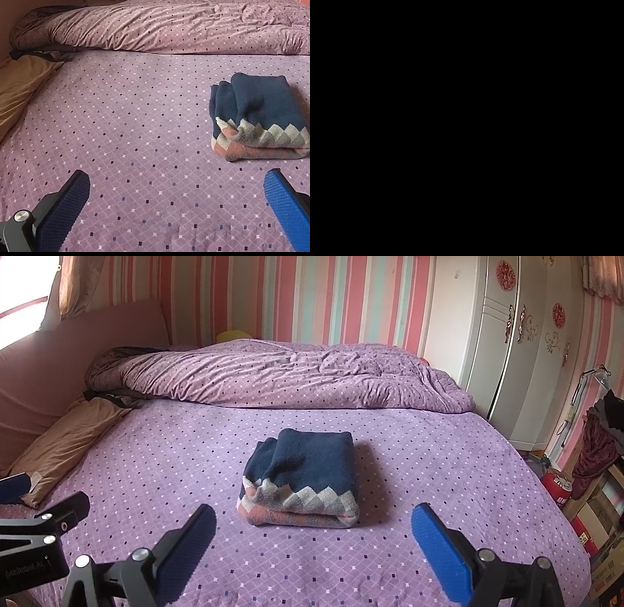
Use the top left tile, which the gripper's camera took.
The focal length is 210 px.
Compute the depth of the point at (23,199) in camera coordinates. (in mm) It's 458 mm away.
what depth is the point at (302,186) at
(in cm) Approximately 41.6 cm.
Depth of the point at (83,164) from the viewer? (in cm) Estimated at 53.8 cm.
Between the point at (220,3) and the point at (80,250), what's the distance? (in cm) That's roughly 132.3 cm.
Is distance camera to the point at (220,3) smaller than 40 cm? no
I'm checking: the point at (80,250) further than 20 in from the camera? no
